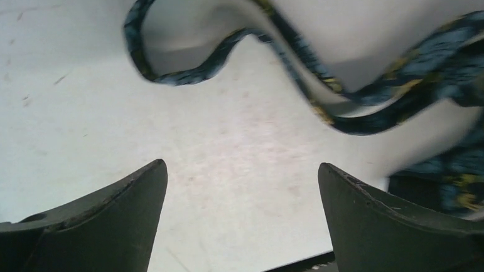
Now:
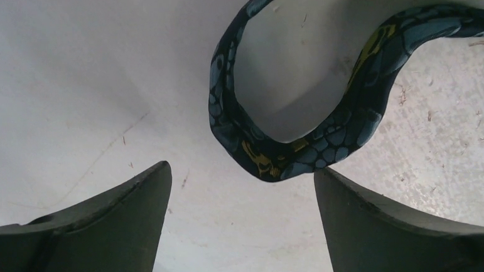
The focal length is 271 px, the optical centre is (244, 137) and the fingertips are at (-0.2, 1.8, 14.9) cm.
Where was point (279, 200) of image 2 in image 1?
[136, 124]
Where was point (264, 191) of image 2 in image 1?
[127, 111]
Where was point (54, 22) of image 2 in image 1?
out of view
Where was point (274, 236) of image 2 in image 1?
[117, 158]
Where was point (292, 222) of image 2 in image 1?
[138, 148]
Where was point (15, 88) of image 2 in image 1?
out of view
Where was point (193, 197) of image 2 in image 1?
[61, 96]
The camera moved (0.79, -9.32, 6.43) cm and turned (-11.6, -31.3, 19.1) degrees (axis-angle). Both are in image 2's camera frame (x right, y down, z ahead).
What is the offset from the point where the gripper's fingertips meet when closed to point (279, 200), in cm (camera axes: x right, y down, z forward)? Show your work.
Match in image 1: (136, 124)
Lens distortion: small
Corrected for the turn = (136, 124) rotated by (11.6, 31.3, -19.1) degrees = (279, 81)
Disparity in y = 81 - 200 = -119 px
Pixels from centre = 81 - 137 = -56 px
Depth = (focal length * move down - pixels from centre * move ahead) / disparity = (271 * (-9.32) - (-56) * 6.43) / (-119) = (-2525.72 - (-360.08)) / (-119) = -2165.64 / (-119) = 18.2 cm
Right of the camera = (x - centre x) * depth / focal length = (279 - 244) * 18.2 / 271 = 2.4 cm
Down from the camera = (y - centre y) * depth / focal length = (200 - 137) * 18.2 / 271 = 4.2 cm
From the fingertips = (right, down, depth) - fingertips = (2.4, 4.2, 18.2) - (-0.2, 1.8, 14.9) = (2.6, 2.4, 3.3) cm
If I closed now, would that point be between the fingertips? no
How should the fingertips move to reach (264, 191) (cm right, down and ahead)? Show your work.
Match in image 1: (127, 111)
Lens distortion: small
Corrected for the turn = (127, 111) rotated by (11.6, 31.3, -19.1) degrees = (268, 72)
Disparity in y = 72 - 191 = -119 px
Pixels from centre = 72 - 137 = -65 px
Depth = (focal length * move down - pixels from centre * move ahead) / disparity = (271 * (-9.32) - (-65) * 6.43) / (-119) = (-2525.72 - (-417.95)) / (-119) = -2107.77 / (-119) = 17.7 cm
Right of the camera = (x - centre x) * depth / focal length = (264 - 244) * 17.7 / 271 = 1.3 cm
Down from the camera = (y - centre y) * depth / focal length = (191 - 137) * 17.7 / 271 = 3.5 cm
From the fingertips = (right, down, depth) - fingertips = (1.3, 3.5, 17.7) - (-0.2, 1.8, 14.9) = (1.5, 1.7, 2.8) cm
If I closed now, would that point be between the fingertips? no
